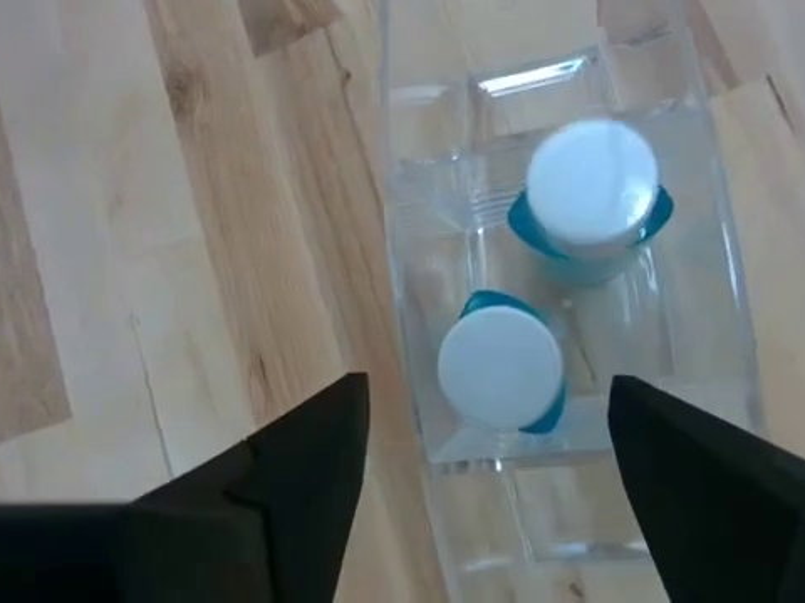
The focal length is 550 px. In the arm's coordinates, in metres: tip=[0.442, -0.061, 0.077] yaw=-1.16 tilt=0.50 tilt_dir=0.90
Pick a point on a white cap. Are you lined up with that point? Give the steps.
White cap: at (498, 357)
Spot straight below the gripper: (490, 396)
Error right in the picture ≈ 0.004 m
Error up in the picture ≈ 0.008 m
Picture right, in the arm's axes = (cos(yaw), sin(yaw)) = (cos(-1.16), sin(-1.16)) = (0.399, -0.917)
Picture up, in the arm's axes = (-sin(yaw), cos(yaw)) = (0.917, 0.399)
Move = error right * picture right + error up * picture up = 0.004 * (0.399, -0.917) + 0.008 * (0.917, 0.399) = (0.009, 0.000) m
Goal = tip + move = (0.442, -0.061) + (0.009, 0.000) = (0.451, -0.061) m
Length of the move = sqrt(0.009^2 + 0.000^2) = 0.009 m
Lined up (within 0.02 m)? 0.009 < 0.02, so yes
